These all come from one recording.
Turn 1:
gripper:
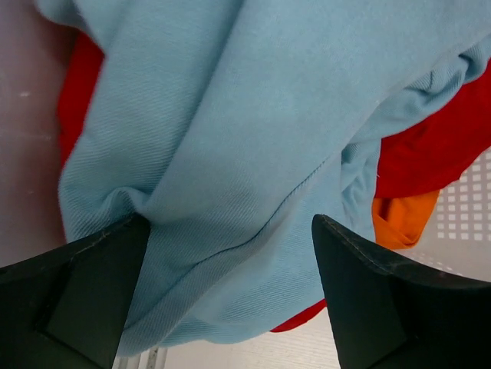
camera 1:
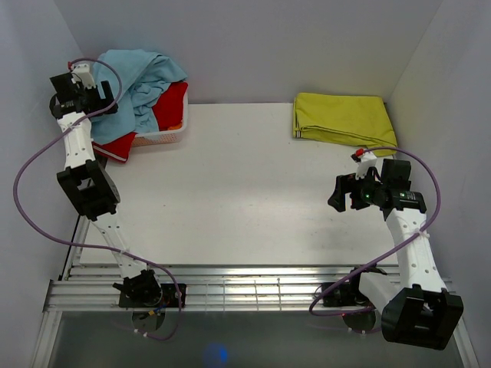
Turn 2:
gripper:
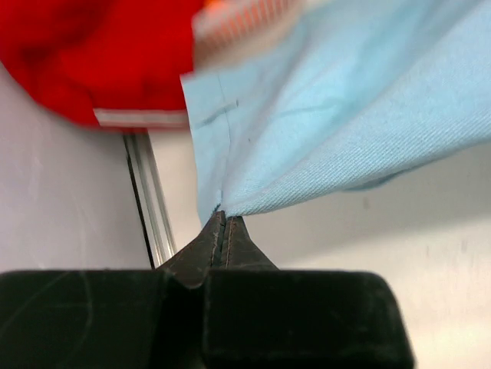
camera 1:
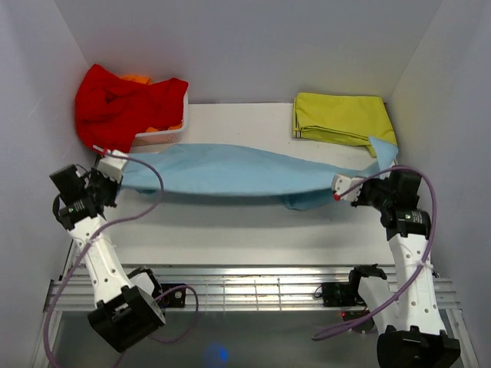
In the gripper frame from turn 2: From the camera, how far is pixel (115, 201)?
The depth is 0.462m.

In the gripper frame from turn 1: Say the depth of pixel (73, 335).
Maybe 0.087m.

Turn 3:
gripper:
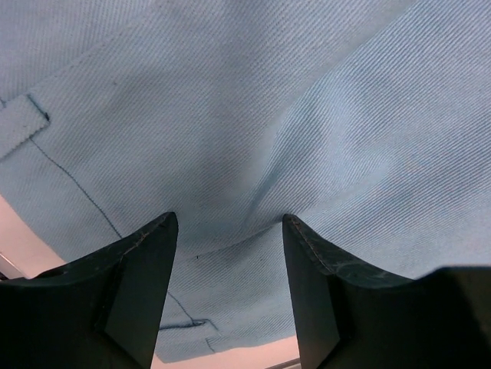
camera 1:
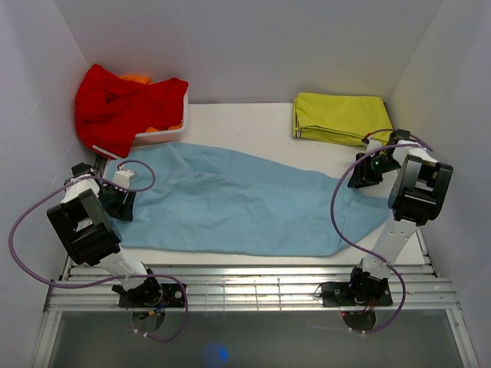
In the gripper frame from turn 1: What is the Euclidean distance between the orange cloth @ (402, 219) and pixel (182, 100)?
~0.318m

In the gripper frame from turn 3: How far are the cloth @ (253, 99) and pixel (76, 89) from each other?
They're about 0.073m apart.

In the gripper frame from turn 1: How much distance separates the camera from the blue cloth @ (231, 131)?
The camera is 0.122m from the blue cloth @ (231, 131).

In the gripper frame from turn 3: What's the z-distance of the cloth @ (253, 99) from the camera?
The camera is 0.130m from the cloth @ (253, 99).

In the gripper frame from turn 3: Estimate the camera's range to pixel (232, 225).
It's about 0.150m away.

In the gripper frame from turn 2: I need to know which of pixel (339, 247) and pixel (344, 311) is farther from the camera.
Pixel (339, 247) sits farther back.

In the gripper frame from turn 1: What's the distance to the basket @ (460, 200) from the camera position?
Roughly 0.329m.

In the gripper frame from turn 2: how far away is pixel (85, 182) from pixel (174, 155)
Approximately 0.127m.

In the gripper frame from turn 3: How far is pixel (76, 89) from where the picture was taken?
Roughly 0.123m from the viewpoint.

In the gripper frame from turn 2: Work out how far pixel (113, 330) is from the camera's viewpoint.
Close to 0.031m.

